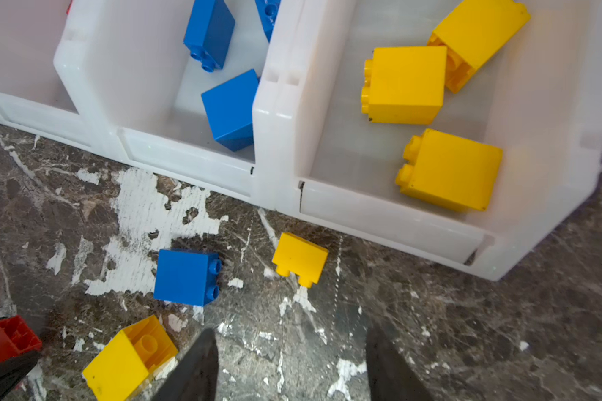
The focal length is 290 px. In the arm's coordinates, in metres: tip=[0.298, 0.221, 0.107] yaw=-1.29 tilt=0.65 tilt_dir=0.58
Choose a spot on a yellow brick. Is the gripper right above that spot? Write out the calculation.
Yellow brick: at (488, 18)
Spot straight below the gripper: (319, 287)
Offset right in the picture ≈ 0.097 m
Offset up in the picture ≈ 0.139 m
Picture right, in the arm's axes = (cos(yaw), sin(yaw)) = (cos(-1.29), sin(-1.29)) = (0.277, -0.961)
Picture up, in the arm's axes = (-sin(yaw), cos(yaw)) = (0.961, 0.277)
Move = offset right × picture right + offset up × picture up = 0.097 × (0.277, -0.961) + 0.139 × (0.961, 0.277) = (0.160, -0.055) m
Target = tip + move = (0.298, 0.221) + (0.160, -0.055) = (0.458, 0.166) m
Length of the move = √(0.160² + (-0.055)²) = 0.169 m
Lined up (within 0.02 m)? 0.169 ≥ 0.02, so no
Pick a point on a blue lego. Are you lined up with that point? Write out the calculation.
Blue lego: at (212, 24)
Spot straight below the gripper: (319, 287)
Offset right in the picture ≈ -0.066 m
Offset up in the picture ≈ 0.165 m
Picture right, in the arm's axes = (cos(yaw), sin(yaw)) = (cos(-1.29), sin(-1.29)) = (0.277, -0.961)
Picture up, in the arm's axes = (-sin(yaw), cos(yaw)) = (0.961, 0.277)
Move = offset right × picture right + offset up × picture up = -0.066 × (0.277, -0.961) + 0.165 × (0.961, 0.277) = (0.140, 0.109) m
Target = tip + move = (0.298, 0.221) + (0.140, 0.109) = (0.438, 0.330) m
Length of the move = √(0.140² + 0.109²) = 0.177 m
Lined up (within 0.02 m)? 0.177 ≥ 0.02, so no
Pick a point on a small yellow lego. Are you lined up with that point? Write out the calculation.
Small yellow lego: at (141, 347)
Spot straight below the gripper: (319, 287)
Offset right in the picture ≈ -0.112 m
Offset up in the picture ≈ -0.034 m
Picture right, in the arm's axes = (cos(yaw), sin(yaw)) = (cos(-1.29), sin(-1.29)) = (0.277, -0.961)
Picture up, in the arm's axes = (-sin(yaw), cos(yaw)) = (0.961, 0.277)
Move = offset right × picture right + offset up × picture up = -0.112 × (0.277, -0.961) + (-0.034) × (0.961, 0.277) = (-0.064, 0.098) m
Target = tip + move = (0.298, 0.221) + (-0.064, 0.098) = (0.234, 0.319) m
Length of the move = √((-0.064)² + 0.098²) = 0.117 m
Lined up (within 0.02 m)? 0.117 ≥ 0.02, so no
